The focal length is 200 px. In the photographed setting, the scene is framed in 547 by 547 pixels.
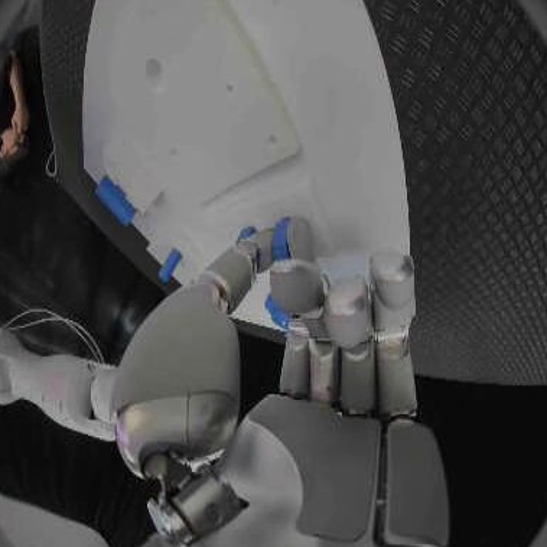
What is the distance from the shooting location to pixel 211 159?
11.9 cm

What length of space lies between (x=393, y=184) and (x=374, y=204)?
15mm

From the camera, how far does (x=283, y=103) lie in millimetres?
86

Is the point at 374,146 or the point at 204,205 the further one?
the point at 204,205

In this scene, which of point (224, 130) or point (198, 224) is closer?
point (224, 130)

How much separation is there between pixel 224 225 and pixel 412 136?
0.480 ft

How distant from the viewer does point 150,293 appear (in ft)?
1.992

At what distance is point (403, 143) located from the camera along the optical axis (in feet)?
0.252

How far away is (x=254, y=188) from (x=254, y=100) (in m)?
0.053

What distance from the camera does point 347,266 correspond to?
5.63 inches

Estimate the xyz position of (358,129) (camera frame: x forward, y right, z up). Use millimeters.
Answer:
(80, 40, 56)

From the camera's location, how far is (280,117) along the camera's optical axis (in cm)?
8.5

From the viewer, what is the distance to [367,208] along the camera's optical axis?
0.106 meters

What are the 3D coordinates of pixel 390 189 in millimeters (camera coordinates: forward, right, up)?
(92, 63, 37)

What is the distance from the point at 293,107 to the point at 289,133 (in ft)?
0.037

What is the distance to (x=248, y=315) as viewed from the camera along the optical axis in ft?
1.202

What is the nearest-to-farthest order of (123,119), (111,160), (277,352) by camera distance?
(123,119) → (111,160) → (277,352)

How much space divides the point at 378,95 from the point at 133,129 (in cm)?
18.0

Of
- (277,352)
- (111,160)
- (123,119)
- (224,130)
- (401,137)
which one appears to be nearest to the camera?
(401,137)

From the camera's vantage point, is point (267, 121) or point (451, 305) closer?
point (267, 121)

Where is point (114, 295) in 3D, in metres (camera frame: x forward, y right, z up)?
(0.500, -0.501, -0.050)

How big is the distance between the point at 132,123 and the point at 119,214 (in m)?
0.115

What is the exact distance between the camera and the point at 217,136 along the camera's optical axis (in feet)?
0.344
